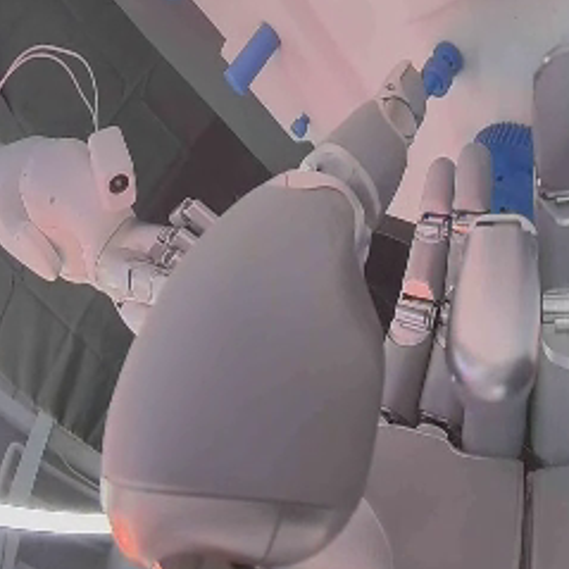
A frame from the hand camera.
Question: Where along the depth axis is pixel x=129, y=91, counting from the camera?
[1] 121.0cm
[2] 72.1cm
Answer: 1

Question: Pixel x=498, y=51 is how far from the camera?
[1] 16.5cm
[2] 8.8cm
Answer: 2

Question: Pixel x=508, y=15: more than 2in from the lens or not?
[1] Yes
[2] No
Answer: 1

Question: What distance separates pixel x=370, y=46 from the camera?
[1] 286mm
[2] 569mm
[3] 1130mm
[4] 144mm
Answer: 4

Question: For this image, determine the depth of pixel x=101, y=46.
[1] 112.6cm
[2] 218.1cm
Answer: 1

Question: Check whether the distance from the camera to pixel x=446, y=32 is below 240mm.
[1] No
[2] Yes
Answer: 2

